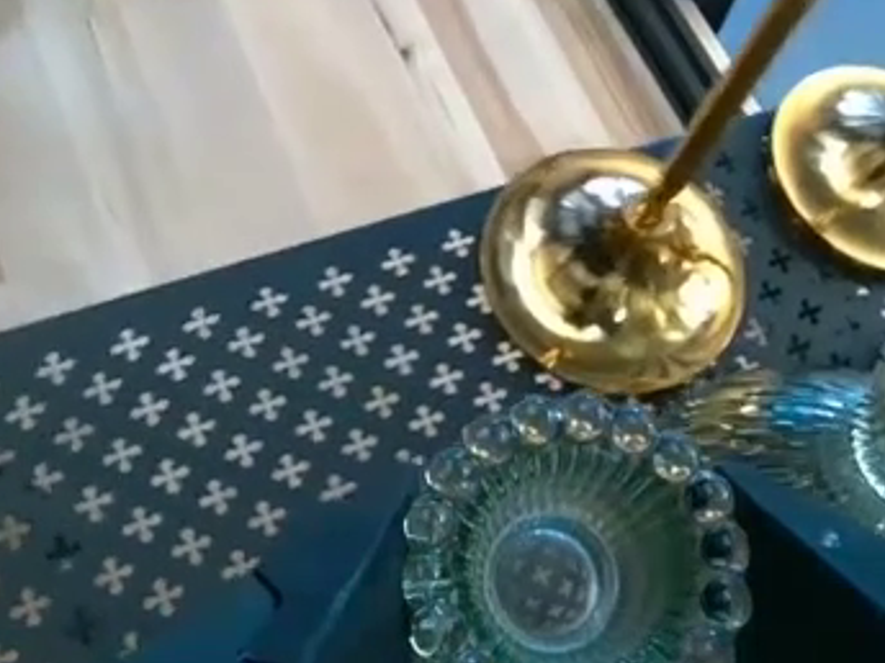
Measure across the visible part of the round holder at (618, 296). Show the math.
Actual size ≈ 6.6 cm
Edge pixels: (496, 198), (727, 343)
Size in the image = √((727 − 496)² + (343 − 198)²) = 273 px
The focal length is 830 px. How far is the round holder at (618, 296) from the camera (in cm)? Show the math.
Distance = focal length × actual size ÷ size in the image = 830 × 6.6 ÷ 273 = 20.1 cm
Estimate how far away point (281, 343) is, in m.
0.192
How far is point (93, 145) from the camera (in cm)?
35.4
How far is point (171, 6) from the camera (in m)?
0.386
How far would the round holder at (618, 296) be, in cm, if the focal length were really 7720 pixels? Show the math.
Distance = focal length × actual size ÷ size in the image = 7720 × 6.6 ÷ 273 = 186.6 cm
